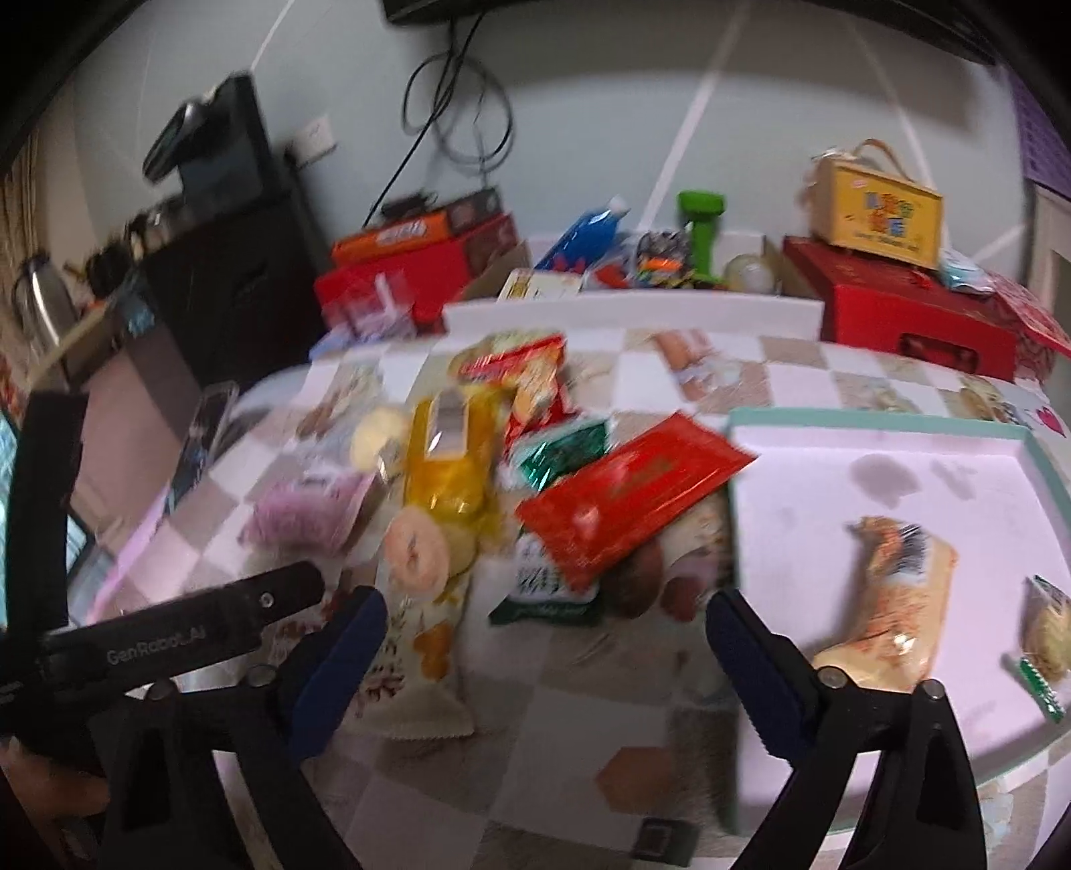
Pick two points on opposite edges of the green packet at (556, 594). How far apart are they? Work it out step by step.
Physical size ≈ 4.2 cm
Edges: (515, 579), (601, 610)
Apparent size = √((601 − 515)² + (610 − 579)²) = 91 px
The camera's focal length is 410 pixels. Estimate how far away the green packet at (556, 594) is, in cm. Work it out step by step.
Distance from the camera = focal length × physical size ÷ apparent size = 410 × 4.2 ÷ 91 = 18.9 cm
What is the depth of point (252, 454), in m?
0.346
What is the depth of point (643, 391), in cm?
30.4
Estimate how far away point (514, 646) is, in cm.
18.5
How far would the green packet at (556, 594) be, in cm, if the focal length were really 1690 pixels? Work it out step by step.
Distance from the camera = focal length × physical size ÷ apparent size = 1690 × 4.2 ÷ 91 = 78.0 cm
